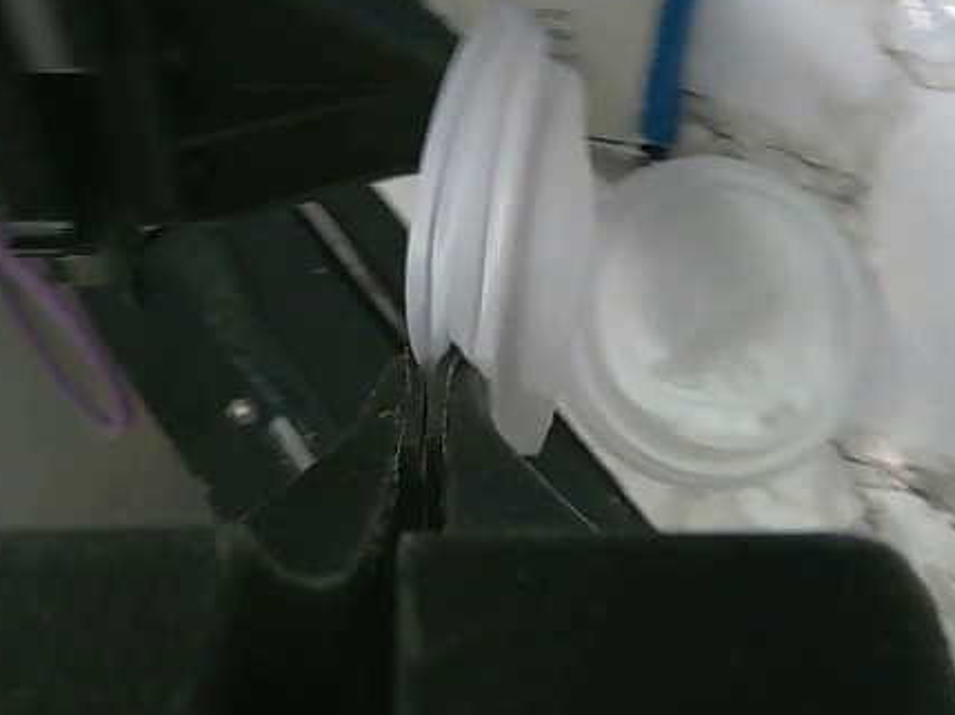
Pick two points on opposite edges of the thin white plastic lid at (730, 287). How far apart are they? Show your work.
Actual span ≈ 9.6 cm
Endpoints: (694, 486), (753, 167)
Span in the image = √((753 - 694)² + (486 - 167)²) = 324 px
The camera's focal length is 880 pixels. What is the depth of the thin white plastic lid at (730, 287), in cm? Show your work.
Distance from the camera = focal length · actual span / span in the image = 880 · 9.6 / 324 = 26.1 cm
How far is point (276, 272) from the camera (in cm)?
35.2
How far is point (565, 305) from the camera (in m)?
0.15
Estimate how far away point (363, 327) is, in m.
0.33
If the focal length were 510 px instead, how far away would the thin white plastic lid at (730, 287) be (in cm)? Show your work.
Distance from the camera = focal length · actual span / span in the image = 510 · 9.6 / 324 = 15.1 cm
